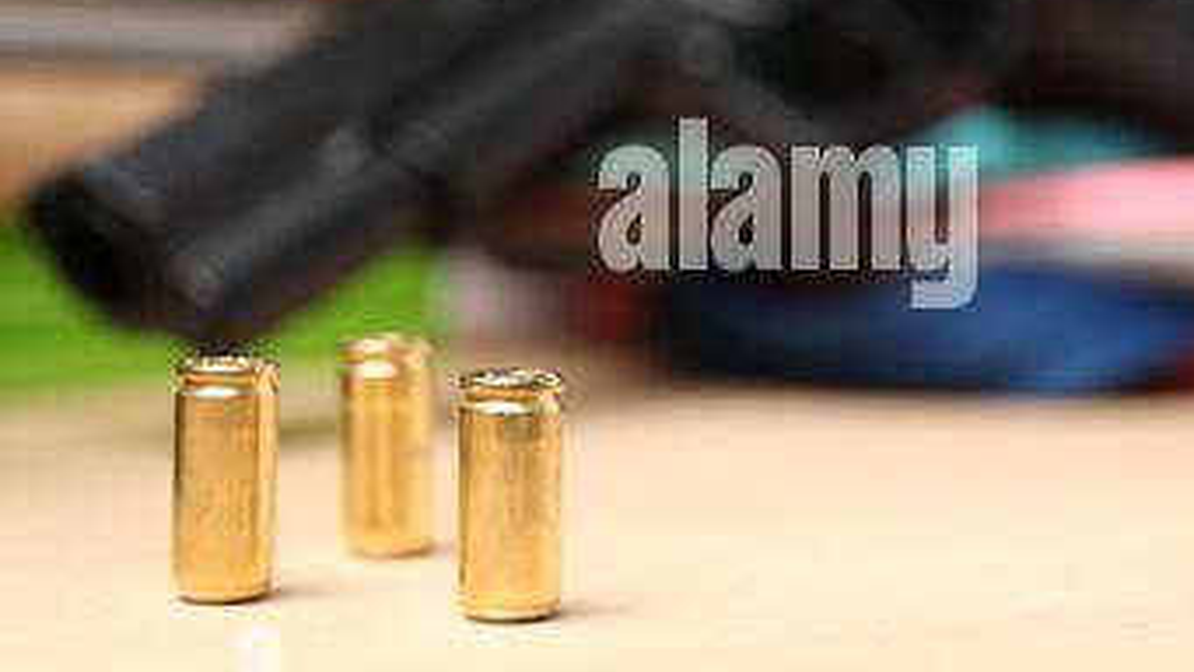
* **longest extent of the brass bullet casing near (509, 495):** 2.1 centimeters.
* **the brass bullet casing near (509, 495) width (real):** 0.8 centimeters.
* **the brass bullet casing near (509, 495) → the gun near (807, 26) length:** 16.5 centimeters.
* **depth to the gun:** 42.5 centimeters.
